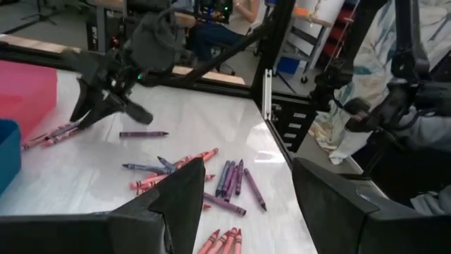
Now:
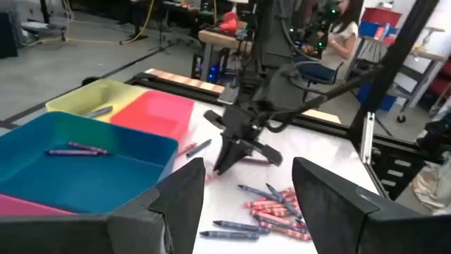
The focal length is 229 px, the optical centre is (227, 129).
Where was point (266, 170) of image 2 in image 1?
[160, 142]
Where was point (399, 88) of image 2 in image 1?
[301, 52]
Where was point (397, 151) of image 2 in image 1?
[294, 105]
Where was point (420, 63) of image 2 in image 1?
[314, 29]
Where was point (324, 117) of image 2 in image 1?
[226, 79]
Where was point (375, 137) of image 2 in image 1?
[274, 93]
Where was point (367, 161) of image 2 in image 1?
[268, 118]
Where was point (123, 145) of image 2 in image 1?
out of view
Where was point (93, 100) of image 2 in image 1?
out of view
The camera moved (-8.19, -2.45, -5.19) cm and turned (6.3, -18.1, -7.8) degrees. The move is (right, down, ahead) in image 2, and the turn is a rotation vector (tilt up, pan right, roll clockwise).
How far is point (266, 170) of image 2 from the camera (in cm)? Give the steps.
In image 1: (160, 142)
Lens distortion: small
Without the rotation = (160, 142) rotated by (-6.3, 18.1, 7.8) degrees = (231, 162)
Parallax in x = 231 − 266 = -35 px
Pixels from centre = 231 − 227 = 4 px
Depth = (focal length × move right − pixels from centre × move ahead) / parallax = (229 × (-8.19) − 4 × (-5.19)) / (-35) = (-1875.51 − (-20.76)) / (-35) = -1854.75 / (-35) = 53.0 cm
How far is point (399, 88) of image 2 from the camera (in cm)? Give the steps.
In image 1: (301, 52)
Lens distortion: small
Without the rotation = (301, 52) rotated by (-6.3, 18.1, 7.8) degrees = (400, 86)
Parallax in y = 86 − 88 = -2 px, too small to triangulate
Depth ≈ 380.2 cm
